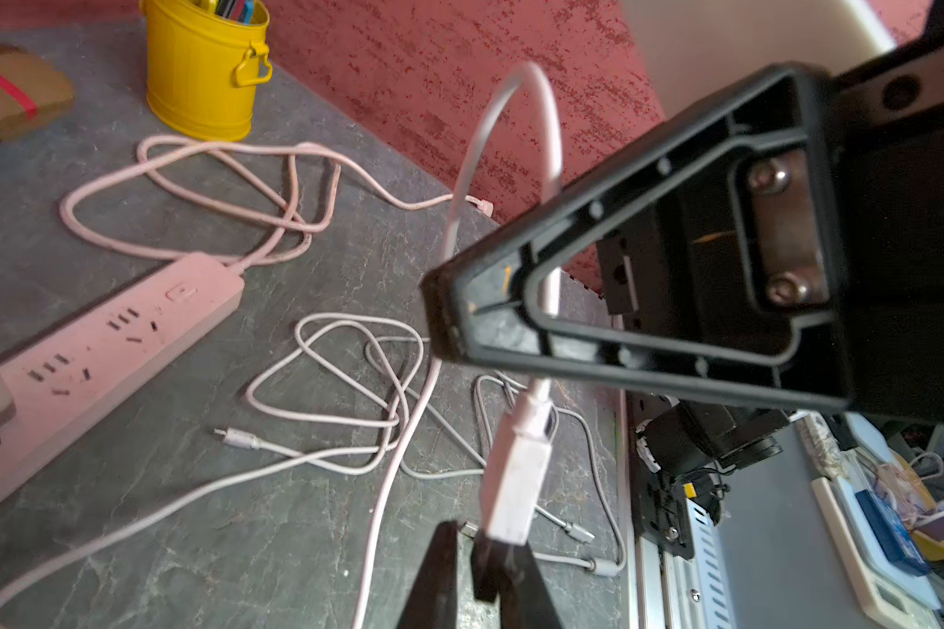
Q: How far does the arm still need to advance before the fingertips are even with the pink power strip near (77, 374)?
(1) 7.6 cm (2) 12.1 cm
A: 2
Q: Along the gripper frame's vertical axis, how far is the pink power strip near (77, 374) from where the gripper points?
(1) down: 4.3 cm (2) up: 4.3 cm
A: 1
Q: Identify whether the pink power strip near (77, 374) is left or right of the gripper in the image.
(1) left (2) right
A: 1
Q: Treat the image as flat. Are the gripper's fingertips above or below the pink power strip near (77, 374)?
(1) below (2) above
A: 1
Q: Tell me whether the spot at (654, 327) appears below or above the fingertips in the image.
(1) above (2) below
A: 1
